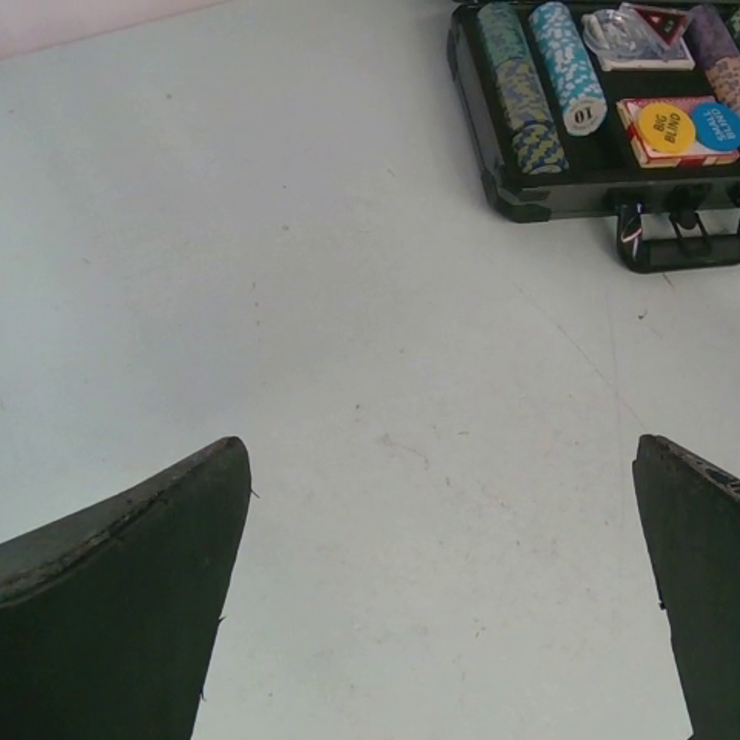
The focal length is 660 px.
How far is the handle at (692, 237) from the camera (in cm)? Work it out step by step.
True size ≈ 4.8 cm
Edges: (690, 212), (695, 267)
Apparent size = √((695 - 690)² + (267 - 212)²) = 55 px
Depth = focal length × true size / apparent size = 660 × 4.8 / 55 = 57.6 cm
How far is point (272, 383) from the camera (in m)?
0.464
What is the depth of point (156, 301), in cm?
47.4
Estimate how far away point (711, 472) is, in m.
0.117
